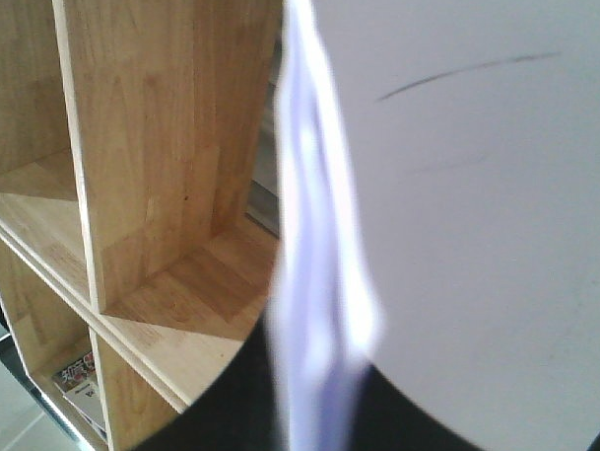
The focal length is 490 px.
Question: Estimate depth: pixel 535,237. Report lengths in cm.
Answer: 21.1

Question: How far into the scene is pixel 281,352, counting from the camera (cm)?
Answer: 9.1

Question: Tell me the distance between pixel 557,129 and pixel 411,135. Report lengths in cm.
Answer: 6.5

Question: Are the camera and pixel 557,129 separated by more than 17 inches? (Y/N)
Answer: N.

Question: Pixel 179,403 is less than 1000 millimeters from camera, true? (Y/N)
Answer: Y.

